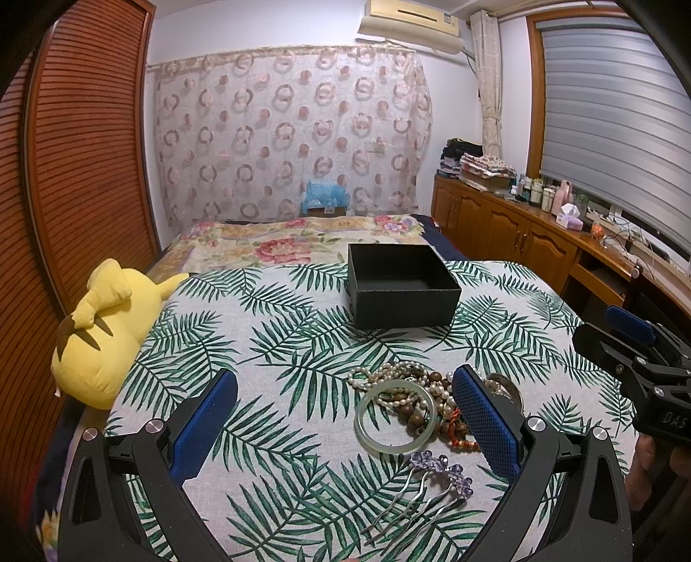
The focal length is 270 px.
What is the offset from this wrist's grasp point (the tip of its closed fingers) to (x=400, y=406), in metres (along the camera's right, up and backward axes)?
(0.050, -0.067, -0.093)

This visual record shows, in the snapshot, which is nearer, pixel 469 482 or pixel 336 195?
pixel 469 482

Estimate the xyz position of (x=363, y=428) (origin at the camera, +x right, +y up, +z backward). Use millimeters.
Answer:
(15, -117, -212)

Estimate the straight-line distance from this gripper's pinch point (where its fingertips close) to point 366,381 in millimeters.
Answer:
140

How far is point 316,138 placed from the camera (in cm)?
185.7

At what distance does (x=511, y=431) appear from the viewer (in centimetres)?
6.2

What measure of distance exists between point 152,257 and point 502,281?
4.714ft

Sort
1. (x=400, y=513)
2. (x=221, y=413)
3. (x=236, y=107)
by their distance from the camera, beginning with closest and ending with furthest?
(x=221, y=413), (x=400, y=513), (x=236, y=107)

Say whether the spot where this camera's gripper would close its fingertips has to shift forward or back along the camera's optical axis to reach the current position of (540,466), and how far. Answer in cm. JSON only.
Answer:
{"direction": "back", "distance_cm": 8.7}

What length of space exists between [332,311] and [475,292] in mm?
236

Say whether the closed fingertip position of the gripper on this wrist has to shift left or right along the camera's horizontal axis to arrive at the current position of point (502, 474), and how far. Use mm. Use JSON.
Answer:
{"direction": "right", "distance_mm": 48}

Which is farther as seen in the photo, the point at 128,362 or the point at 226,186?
the point at 226,186

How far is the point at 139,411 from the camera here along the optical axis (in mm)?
196

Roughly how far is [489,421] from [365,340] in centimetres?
23.5

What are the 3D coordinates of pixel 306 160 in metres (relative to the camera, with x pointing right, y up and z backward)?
(-0.317, 1.081, -1.939)

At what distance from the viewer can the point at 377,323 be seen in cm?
31.6

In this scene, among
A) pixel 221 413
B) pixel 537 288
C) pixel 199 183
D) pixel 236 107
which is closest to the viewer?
pixel 221 413

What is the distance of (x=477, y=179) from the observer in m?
1.630

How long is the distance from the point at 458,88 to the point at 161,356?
8.853 ft

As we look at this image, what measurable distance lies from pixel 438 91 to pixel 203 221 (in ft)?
7.687

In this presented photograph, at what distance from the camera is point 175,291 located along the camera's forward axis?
37.4cm

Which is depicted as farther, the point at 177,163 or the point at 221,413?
the point at 177,163

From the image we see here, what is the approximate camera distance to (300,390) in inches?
9.71

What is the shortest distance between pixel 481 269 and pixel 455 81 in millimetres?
2329

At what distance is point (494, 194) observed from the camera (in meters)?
1.513

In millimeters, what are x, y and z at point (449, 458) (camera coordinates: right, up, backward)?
(89, -141, -185)

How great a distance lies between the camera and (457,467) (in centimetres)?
17.5
